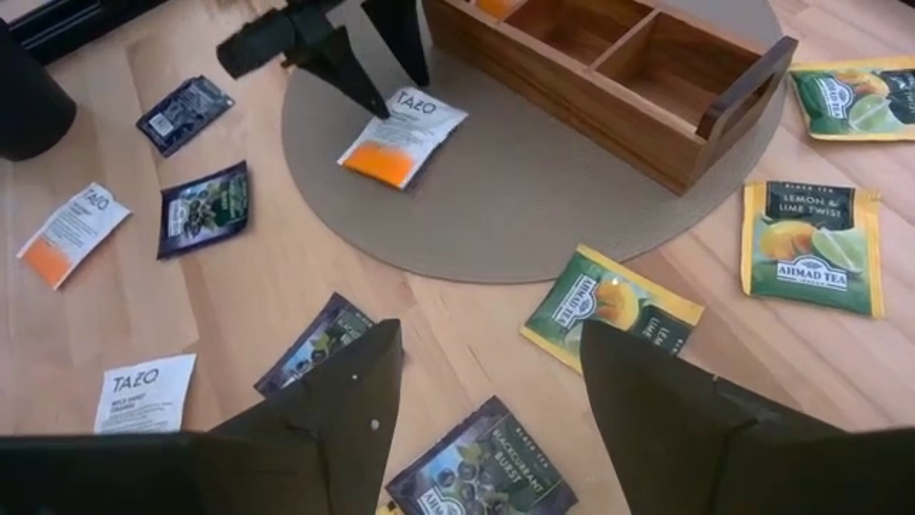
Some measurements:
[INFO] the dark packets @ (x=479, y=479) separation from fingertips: 16 centimeters
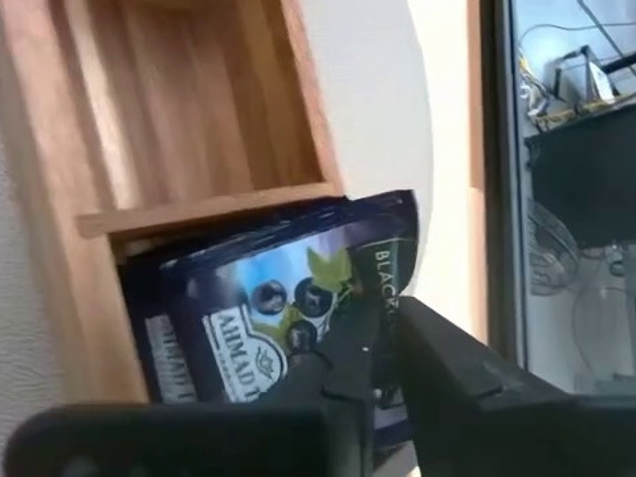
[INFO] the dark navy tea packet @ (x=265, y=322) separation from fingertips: 3 centimeters
